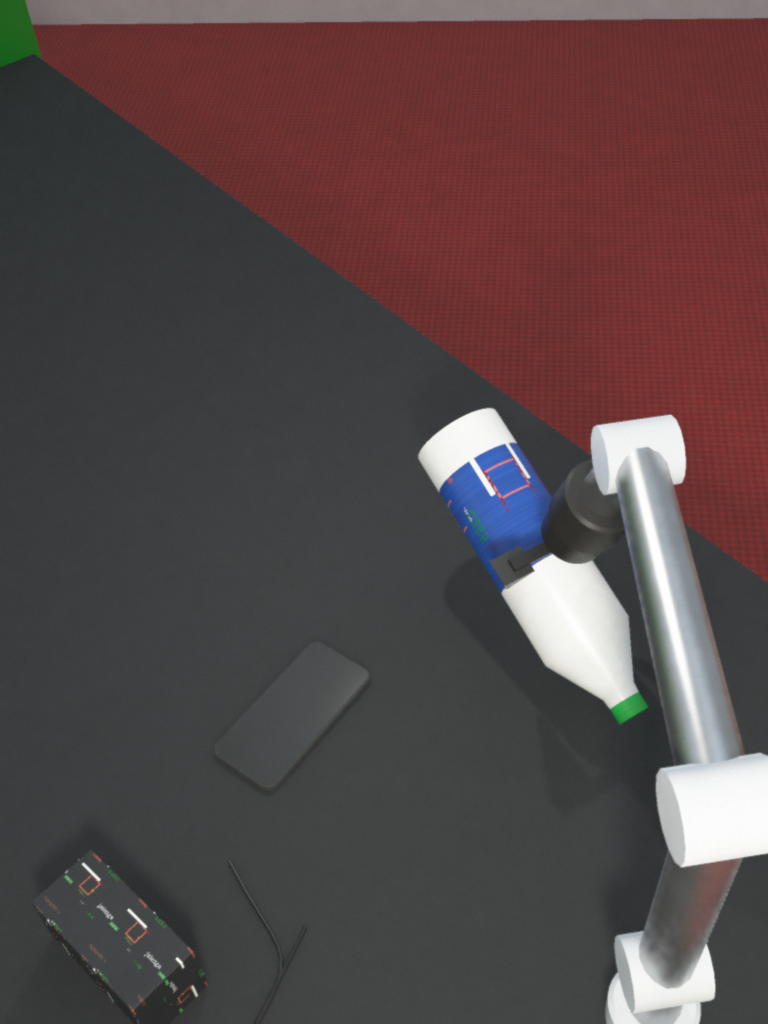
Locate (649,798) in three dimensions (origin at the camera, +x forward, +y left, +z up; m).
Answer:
(1.085, -0.236, -0.254)

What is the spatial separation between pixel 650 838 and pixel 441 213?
2.182 m

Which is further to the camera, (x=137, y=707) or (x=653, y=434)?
(x=137, y=707)

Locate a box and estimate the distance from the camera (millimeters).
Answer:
[120, 942], 956 millimeters

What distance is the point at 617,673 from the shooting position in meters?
1.086

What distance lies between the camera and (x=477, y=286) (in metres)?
2.788

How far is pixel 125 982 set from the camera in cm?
93.4

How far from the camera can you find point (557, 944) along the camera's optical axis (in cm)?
100.3

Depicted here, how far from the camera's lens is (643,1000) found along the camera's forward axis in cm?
85.8

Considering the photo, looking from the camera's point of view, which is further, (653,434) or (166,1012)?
(166,1012)

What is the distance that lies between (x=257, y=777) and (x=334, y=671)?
132 millimetres

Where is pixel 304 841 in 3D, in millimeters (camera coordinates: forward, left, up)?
(1079, 70, -291)

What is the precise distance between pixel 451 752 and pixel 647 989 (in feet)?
1.049

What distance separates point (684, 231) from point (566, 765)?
2.049 m

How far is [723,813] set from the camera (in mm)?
652

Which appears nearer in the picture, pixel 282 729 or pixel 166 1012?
pixel 166 1012

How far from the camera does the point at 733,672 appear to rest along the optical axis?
1.168 metres

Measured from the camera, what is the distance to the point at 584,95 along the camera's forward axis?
10.882 feet
